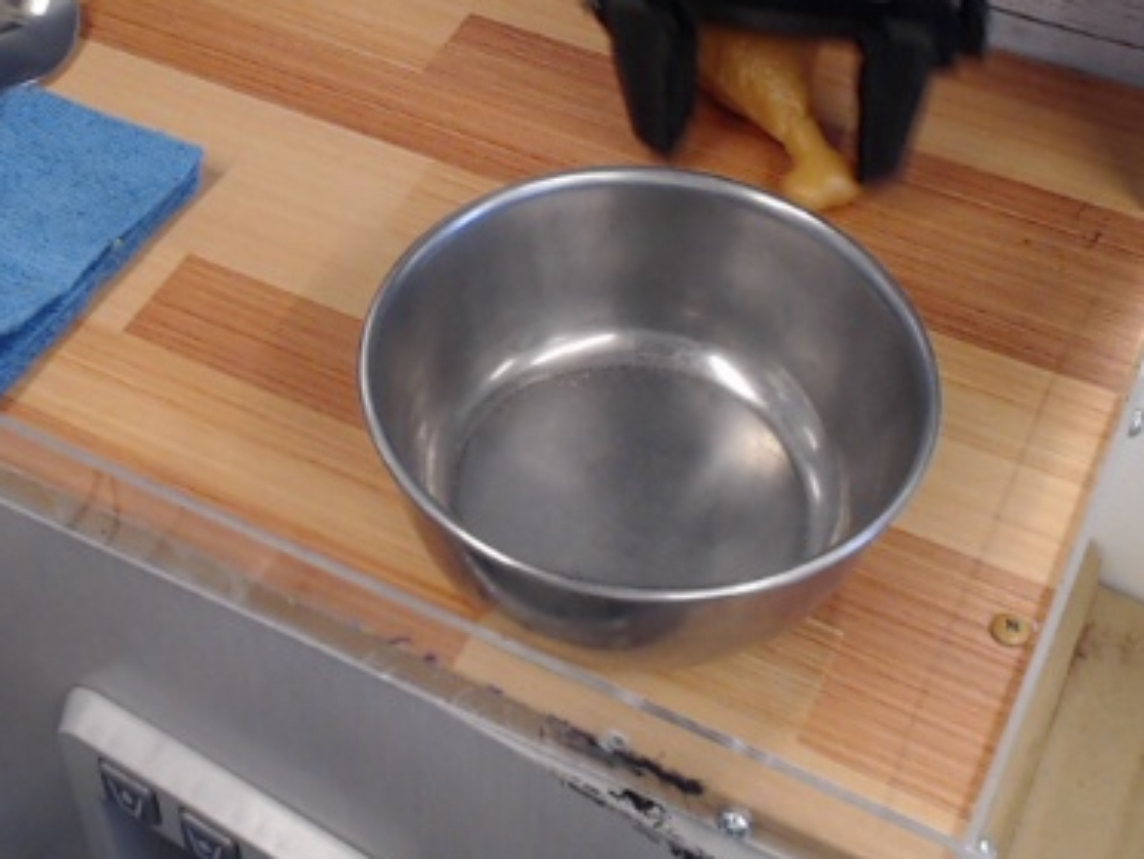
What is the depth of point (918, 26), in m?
0.44
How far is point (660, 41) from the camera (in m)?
0.47
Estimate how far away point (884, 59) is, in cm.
44.8
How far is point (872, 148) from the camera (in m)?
0.47
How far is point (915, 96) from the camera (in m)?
0.45
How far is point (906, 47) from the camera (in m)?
0.44
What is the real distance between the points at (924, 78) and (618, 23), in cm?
7.6
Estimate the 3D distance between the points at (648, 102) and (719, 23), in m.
0.03
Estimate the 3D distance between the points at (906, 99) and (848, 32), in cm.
2.2
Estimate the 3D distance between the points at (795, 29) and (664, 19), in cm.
3.3
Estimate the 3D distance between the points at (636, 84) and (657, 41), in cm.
1.6
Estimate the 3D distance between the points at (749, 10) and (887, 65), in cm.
3.7
